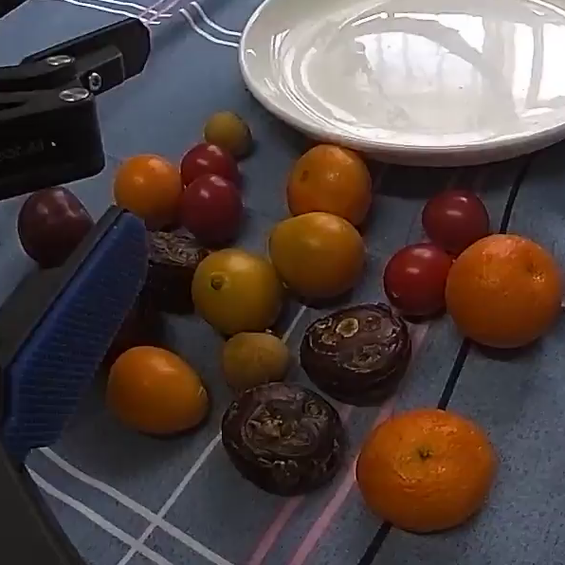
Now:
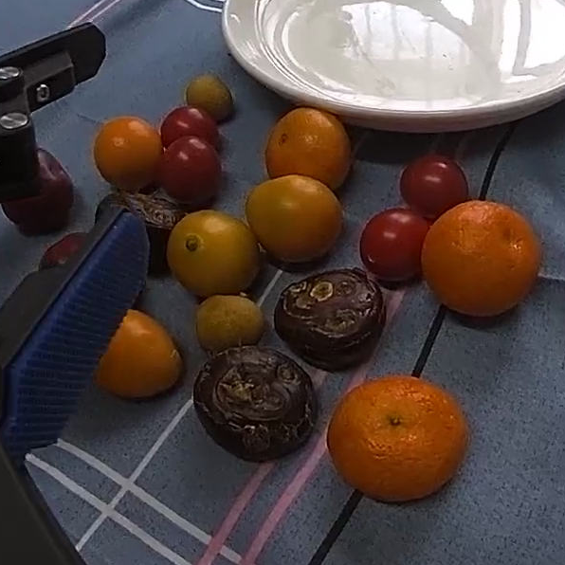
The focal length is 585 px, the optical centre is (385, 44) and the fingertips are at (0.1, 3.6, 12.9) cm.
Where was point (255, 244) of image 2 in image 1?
[279, 281]
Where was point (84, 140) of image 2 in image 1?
[105, 179]
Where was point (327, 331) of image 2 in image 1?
[354, 366]
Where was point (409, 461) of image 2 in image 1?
[438, 493]
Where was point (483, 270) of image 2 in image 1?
[507, 303]
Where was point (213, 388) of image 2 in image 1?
[242, 425]
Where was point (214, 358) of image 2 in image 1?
[242, 396]
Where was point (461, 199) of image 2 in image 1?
[482, 233]
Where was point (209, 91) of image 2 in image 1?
[227, 128]
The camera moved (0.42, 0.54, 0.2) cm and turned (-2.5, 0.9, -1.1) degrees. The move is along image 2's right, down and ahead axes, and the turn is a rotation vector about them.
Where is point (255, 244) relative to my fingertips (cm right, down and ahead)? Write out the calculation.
In image 1: (279, 281)
Lens distortion: large, but it has little effect on this depth
Without the rotation = (279, 281) rotated by (2.5, -0.9, 1.1) degrees = (267, 250)
Parallax in x = 267 - 255 = 12 px
Pixels from centre = 267 - 385 = -118 px
Depth = (focal length * move right - pixels from centre * move ahead) / parallax = (585 * 0.42 - (-118) * 0.2) / 12 = (245.7 - (-23.6)) / 12 = 269.3 / 12 = 22.4 cm
Right of the camera ~ -5.3 cm
Down from the camera ~ 8.2 cm
From the fingertips = (right, down, depth) - fingertips = (-5.3, 8.2, 22.4) - (0.1, 3.6, 12.9) = (-5.4, 4.6, 9.5) cm
Would closing now pinch that exact spot? no
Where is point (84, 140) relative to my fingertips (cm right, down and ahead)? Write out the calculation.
In image 1: (105, 179)
Lens distortion: large, but it has little effect on this depth
Without the rotation = (105, 179) rotated by (2.5, -0.9, 1.1) degrees = (94, 148)
Parallax in x = 94 - 84 = 10 px
Pixels from centre = 94 - 385 = -291 px
Depth = (focal length * move right - pixels from centre * move ahead) / parallax = (585 * 0.42 - (-291) * 0.2) / 10 = (245.7 - (-58.2)) / 10 = 303.9 / 10 = 30.4 cm
Right of the camera ~ -17.4 cm
Down from the camera ~ 5.6 cm
From the fingertips = (right, down, depth) - fingertips = (-17.4, 5.6, 30.4) - (0.1, 3.6, 12.9) = (-17.5, 2.0, 17.5) cm
Would closing now pinch that exact spot? no
